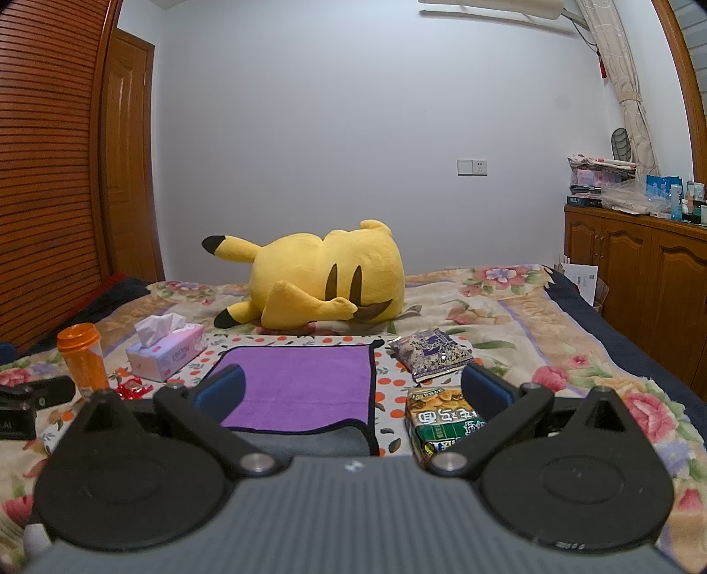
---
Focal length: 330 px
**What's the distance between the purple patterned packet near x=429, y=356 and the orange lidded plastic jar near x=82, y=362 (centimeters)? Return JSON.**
{"answer_cm": 57.4}

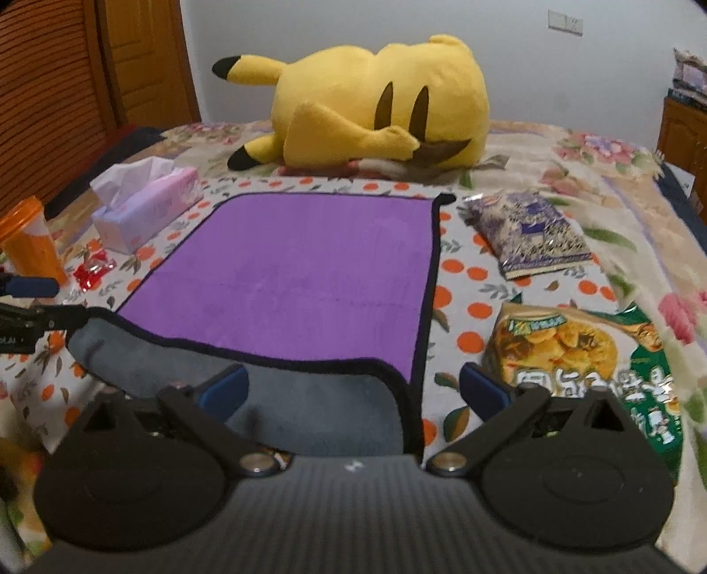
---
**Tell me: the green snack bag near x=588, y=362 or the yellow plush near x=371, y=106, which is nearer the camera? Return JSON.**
{"answer": "green snack bag"}

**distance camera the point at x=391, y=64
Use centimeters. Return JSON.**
{"answer_cm": 44.6}

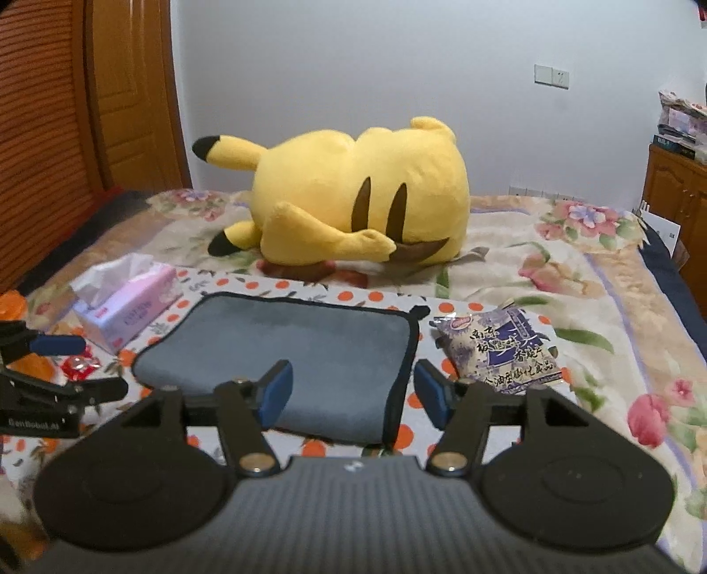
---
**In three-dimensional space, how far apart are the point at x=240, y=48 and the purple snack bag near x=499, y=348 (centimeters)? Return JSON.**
{"answer_cm": 183.7}

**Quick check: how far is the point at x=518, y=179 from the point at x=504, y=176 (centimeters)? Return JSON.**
{"answer_cm": 7.3}

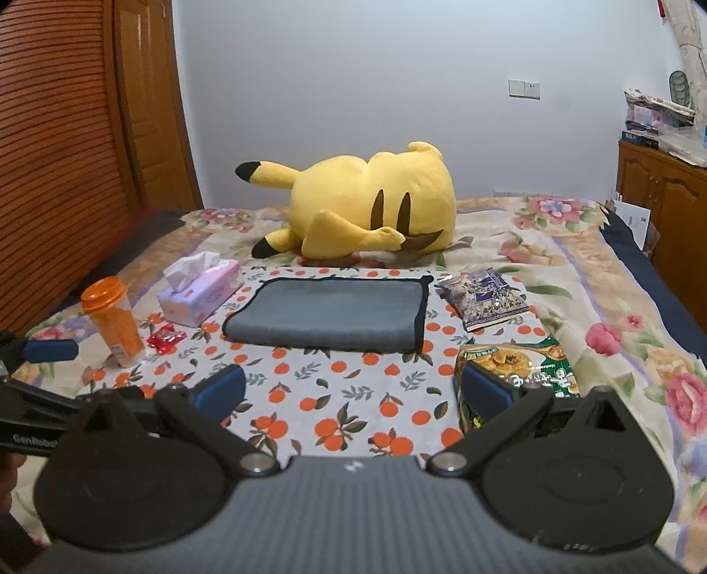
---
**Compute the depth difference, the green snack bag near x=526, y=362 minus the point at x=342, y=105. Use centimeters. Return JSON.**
{"answer_cm": -122.3}

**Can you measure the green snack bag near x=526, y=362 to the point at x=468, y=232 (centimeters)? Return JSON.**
{"answer_cm": 52.7}

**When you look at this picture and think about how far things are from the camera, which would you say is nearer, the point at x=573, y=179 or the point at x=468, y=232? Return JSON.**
{"answer": "point at x=468, y=232"}

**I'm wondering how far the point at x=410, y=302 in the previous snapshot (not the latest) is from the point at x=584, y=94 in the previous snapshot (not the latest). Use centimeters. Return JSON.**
{"answer_cm": 148.6}

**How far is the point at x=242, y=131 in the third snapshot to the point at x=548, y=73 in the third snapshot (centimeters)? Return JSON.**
{"answer_cm": 160.0}

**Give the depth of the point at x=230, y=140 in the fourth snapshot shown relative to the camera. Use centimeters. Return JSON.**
{"answer_cm": 177.5}

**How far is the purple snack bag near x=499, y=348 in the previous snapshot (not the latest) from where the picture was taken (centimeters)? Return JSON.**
{"answer_cm": 31.1}

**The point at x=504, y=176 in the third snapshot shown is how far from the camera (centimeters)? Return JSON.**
{"answer_cm": 139.2}

